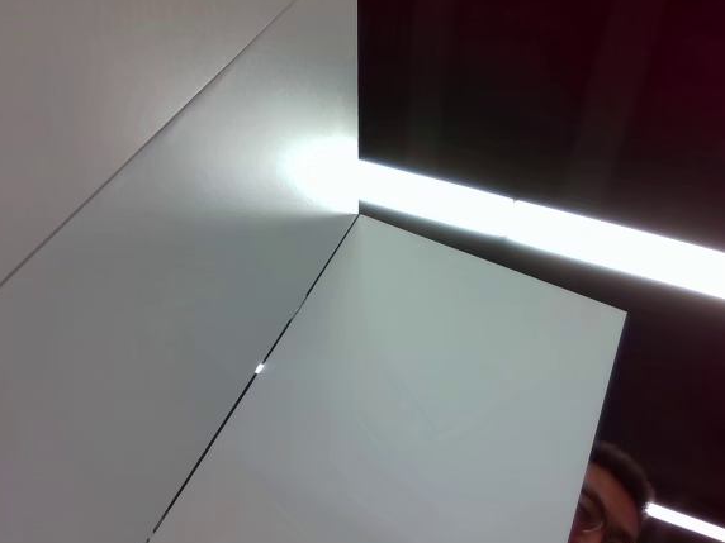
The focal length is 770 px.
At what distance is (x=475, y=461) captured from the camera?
866 mm

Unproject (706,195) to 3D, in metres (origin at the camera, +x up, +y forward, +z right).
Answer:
(0.201, 2.085, 0.911)

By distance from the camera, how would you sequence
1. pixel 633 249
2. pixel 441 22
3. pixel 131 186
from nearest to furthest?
pixel 131 186, pixel 633 249, pixel 441 22

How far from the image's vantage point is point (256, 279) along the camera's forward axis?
0.83 metres

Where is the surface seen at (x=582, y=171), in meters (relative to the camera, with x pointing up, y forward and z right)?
(0.281, 2.194, 0.617)

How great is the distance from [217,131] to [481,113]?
165.4 centimetres

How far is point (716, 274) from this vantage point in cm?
178.0

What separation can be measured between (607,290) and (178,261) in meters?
1.95

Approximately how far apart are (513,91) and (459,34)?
213 millimetres

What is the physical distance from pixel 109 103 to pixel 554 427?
2.016 feet

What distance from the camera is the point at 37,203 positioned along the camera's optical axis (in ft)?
1.61

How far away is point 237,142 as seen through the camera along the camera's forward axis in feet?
2.28

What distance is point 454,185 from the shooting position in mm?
1908

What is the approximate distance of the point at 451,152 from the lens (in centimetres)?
235.8

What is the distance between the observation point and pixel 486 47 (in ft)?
6.78

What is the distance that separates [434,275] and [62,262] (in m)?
0.58

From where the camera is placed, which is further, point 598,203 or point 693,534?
point 693,534

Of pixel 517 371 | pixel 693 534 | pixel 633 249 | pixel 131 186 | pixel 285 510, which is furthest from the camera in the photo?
pixel 693 534

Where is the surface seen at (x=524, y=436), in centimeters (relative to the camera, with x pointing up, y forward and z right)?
(-18.9, 88.7, 18.4)

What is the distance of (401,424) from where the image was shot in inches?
34.99

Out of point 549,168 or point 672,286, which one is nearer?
point 672,286

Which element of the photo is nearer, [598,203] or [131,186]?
[131,186]

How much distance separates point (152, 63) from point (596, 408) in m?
0.63
